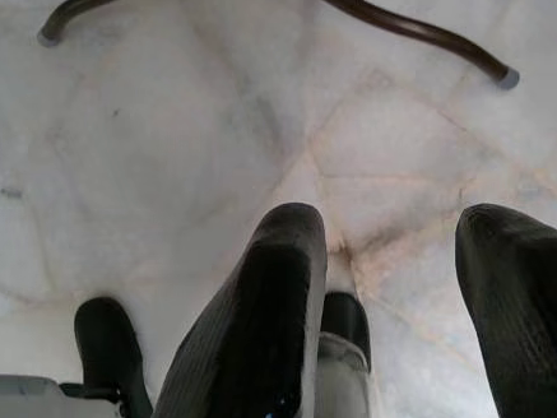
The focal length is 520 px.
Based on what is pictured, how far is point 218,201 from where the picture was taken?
681 mm

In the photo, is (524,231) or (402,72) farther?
(402,72)

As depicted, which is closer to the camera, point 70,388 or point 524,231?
point 524,231

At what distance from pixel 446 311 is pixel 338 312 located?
13.4 centimetres

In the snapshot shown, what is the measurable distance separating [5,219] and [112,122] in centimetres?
19.6

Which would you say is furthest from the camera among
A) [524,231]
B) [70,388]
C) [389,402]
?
[389,402]

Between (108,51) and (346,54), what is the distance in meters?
0.336

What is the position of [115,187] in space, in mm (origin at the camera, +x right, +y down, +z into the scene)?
(-218, -29, 706)

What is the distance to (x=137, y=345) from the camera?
2.206ft

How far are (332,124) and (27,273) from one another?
1.482ft

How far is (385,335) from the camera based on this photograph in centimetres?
62.6

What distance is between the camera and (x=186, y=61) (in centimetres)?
71.2

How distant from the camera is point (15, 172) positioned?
73.4 cm

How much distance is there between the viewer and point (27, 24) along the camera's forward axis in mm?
764

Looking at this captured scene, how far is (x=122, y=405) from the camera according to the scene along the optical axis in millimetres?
624

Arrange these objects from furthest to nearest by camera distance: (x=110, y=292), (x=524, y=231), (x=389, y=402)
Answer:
(x=110, y=292) > (x=389, y=402) > (x=524, y=231)

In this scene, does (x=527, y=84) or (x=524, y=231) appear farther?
(x=527, y=84)

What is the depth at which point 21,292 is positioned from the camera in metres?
0.710

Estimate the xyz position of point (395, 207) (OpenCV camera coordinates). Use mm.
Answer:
(149, -2, 643)

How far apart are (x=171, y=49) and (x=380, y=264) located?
1.348 feet

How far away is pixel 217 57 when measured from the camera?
0.706 meters

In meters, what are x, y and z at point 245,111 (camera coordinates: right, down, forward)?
(-0.044, -0.131, 0.690)

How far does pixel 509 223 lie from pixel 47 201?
2.387 feet
